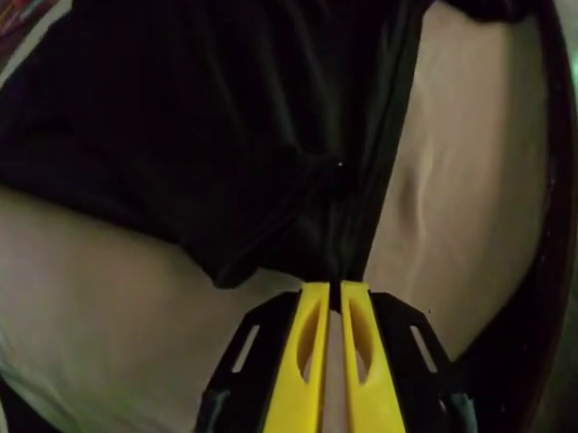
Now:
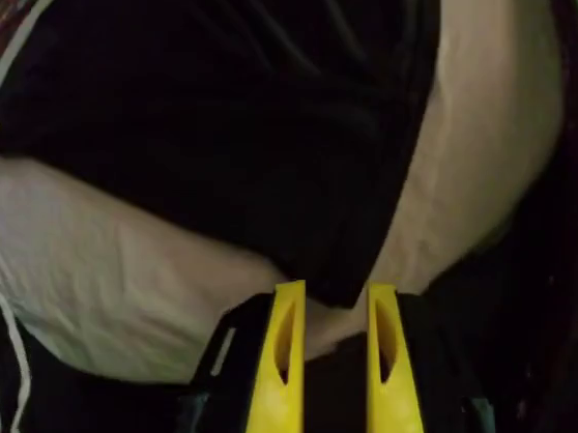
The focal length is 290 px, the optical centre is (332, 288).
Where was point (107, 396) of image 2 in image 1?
out of view
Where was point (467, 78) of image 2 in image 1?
[447, 208]
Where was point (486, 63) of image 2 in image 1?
[469, 189]
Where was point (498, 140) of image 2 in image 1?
[468, 278]
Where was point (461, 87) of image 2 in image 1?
[439, 220]
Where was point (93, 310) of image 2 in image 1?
[83, 392]
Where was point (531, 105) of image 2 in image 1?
[508, 235]
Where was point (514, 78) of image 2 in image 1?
[495, 205]
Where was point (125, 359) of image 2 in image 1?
out of view
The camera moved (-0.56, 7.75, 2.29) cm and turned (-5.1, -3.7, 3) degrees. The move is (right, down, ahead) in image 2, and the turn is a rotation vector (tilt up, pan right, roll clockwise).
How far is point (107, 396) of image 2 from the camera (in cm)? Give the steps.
Same point in image 1: out of view, so can't triangulate
Depth ~ 23.1 cm
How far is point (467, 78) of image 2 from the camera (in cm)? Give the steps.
Same point in image 1: (447, 208)
Lens distortion: too large to triangulate
Depth ~ 17.7 cm
